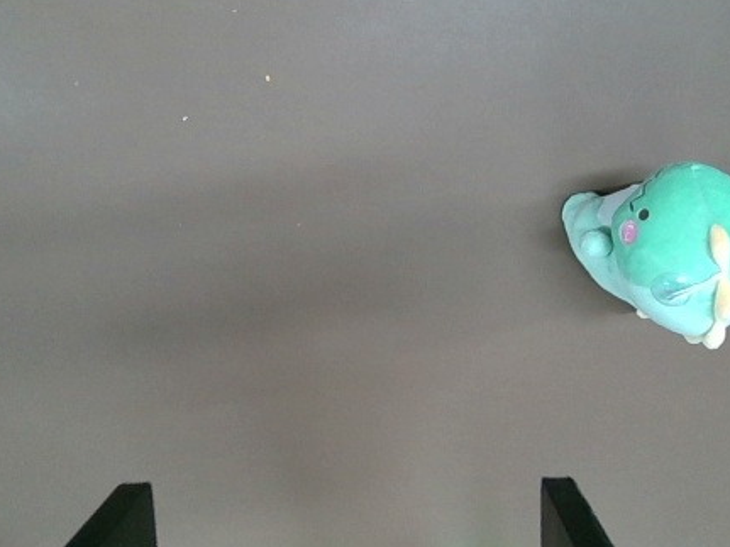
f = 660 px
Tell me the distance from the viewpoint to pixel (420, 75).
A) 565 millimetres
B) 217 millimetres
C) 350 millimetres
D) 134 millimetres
A) 565 millimetres
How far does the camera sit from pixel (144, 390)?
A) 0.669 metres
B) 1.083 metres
A) 0.669 metres
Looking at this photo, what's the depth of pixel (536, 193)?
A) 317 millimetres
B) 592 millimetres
B) 592 millimetres
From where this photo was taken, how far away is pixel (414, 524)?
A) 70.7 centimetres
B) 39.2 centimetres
A) 70.7 centimetres
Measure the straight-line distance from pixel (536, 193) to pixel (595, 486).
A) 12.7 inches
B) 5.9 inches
A) 12.7 inches
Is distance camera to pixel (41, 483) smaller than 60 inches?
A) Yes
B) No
A) Yes
